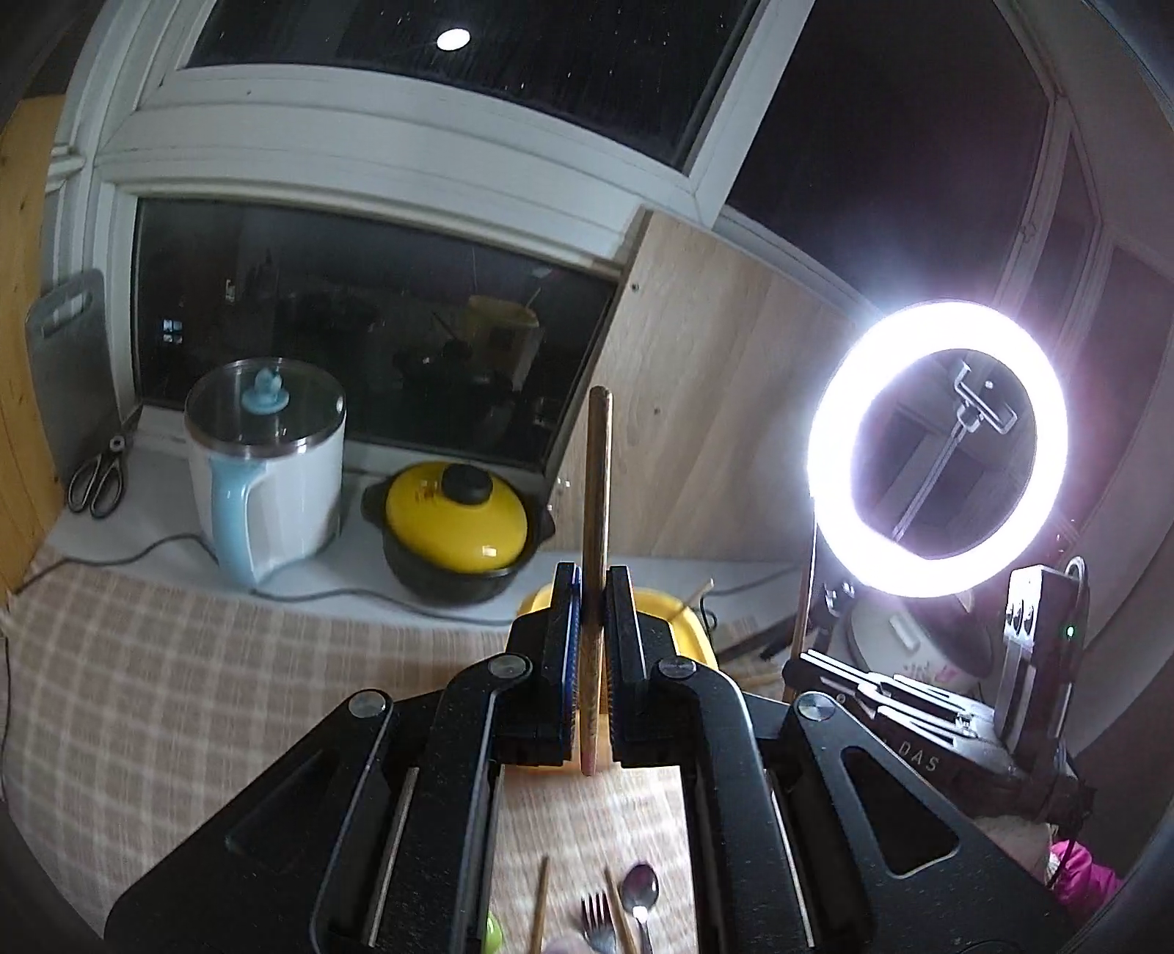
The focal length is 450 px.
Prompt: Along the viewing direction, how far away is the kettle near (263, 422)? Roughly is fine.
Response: 12 in

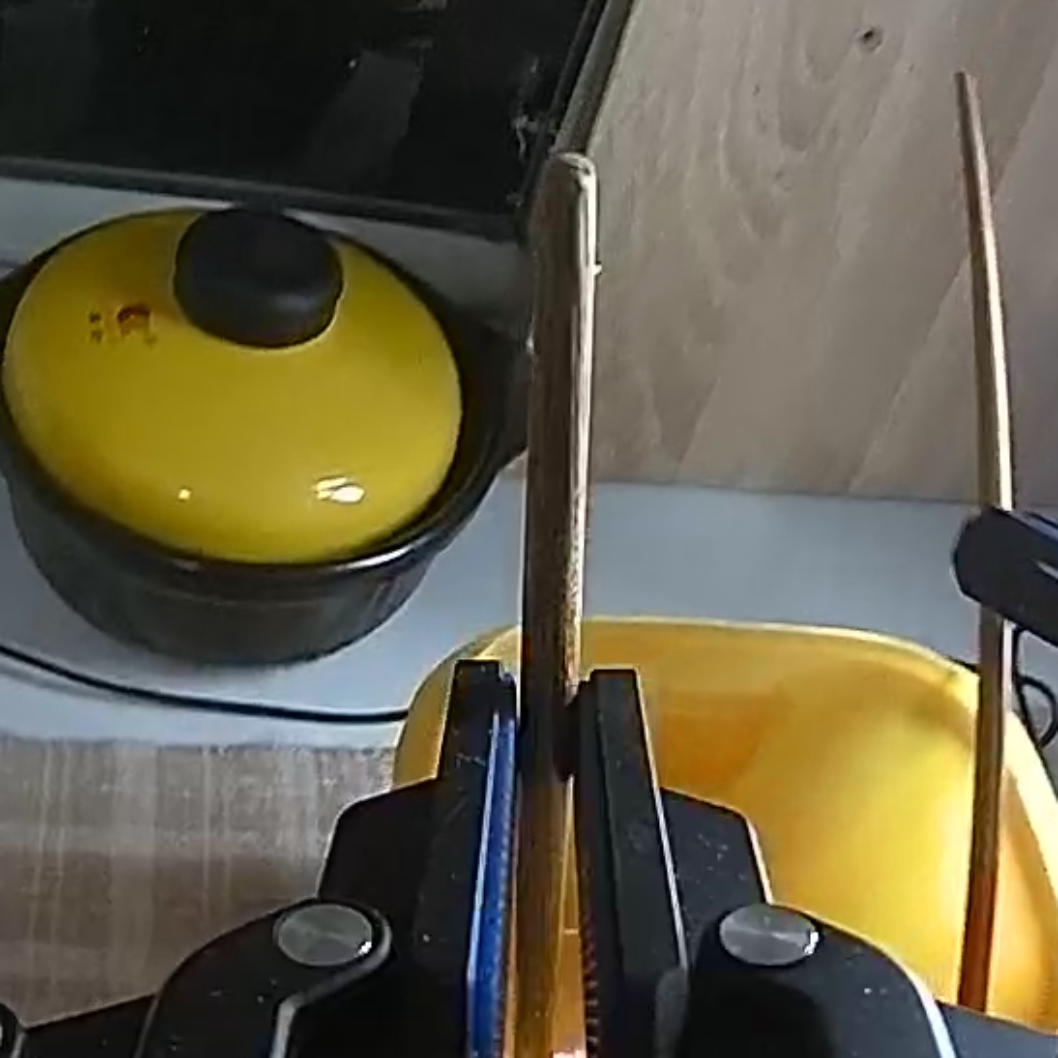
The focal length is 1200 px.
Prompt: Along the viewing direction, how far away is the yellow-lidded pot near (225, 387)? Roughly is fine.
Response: 13 in

